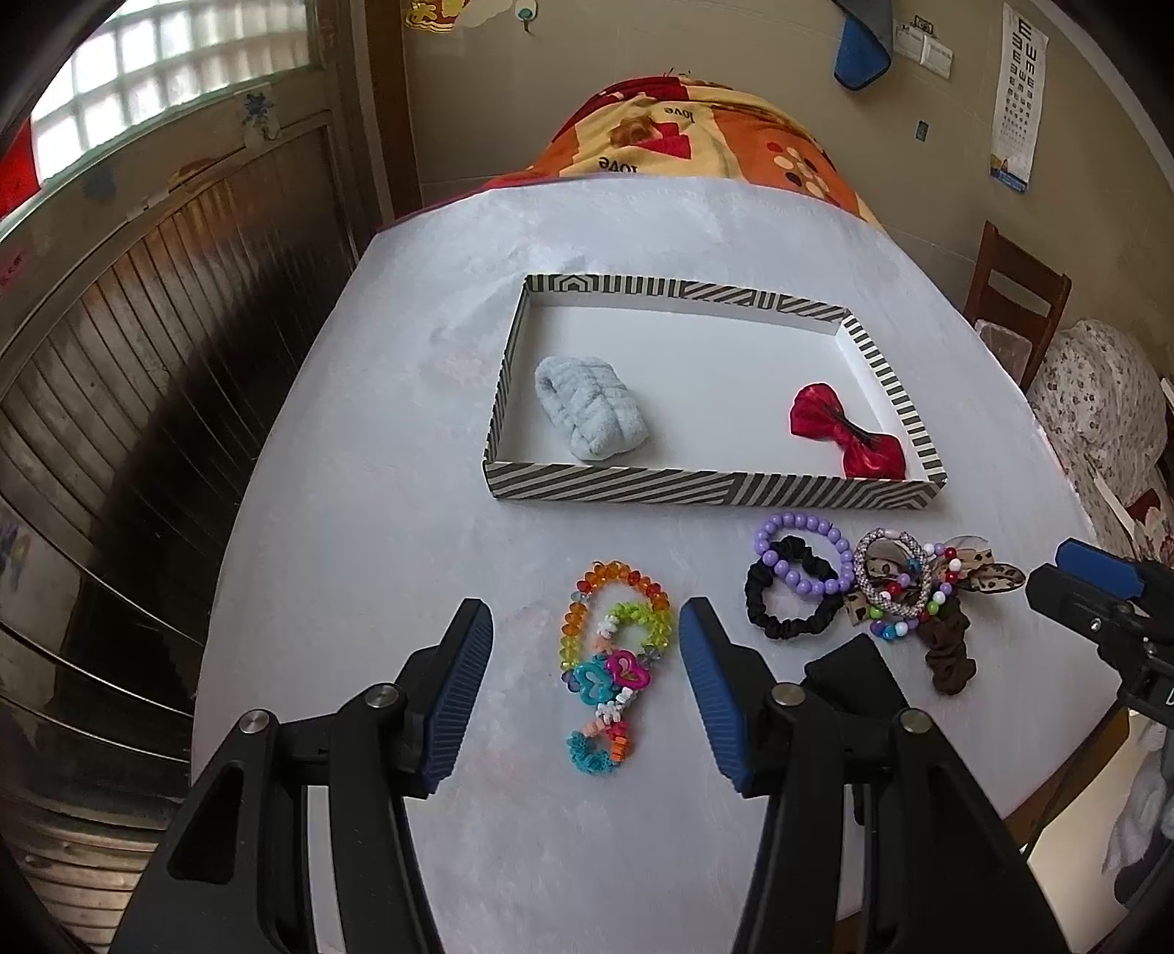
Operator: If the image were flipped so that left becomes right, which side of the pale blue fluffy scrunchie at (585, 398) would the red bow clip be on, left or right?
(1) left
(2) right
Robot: 1
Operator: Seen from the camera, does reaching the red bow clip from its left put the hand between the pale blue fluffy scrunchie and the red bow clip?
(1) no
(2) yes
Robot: 2
